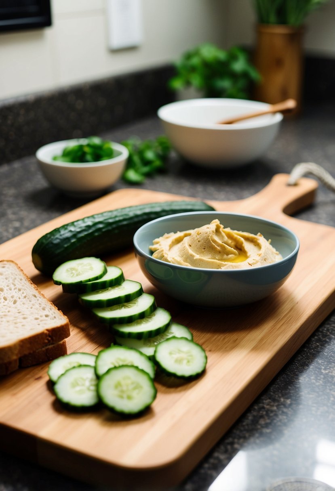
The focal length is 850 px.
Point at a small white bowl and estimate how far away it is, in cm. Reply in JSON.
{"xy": [215, 136], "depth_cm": 97.4}
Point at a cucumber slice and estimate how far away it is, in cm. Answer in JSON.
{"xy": [155, 340], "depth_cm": 65.0}
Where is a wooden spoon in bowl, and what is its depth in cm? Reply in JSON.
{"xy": [268, 110], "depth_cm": 101.9}
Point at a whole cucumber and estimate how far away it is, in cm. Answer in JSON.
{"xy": [102, 232], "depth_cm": 77.4}
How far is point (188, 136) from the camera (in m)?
0.988
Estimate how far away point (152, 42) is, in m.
1.243
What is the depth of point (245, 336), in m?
0.669
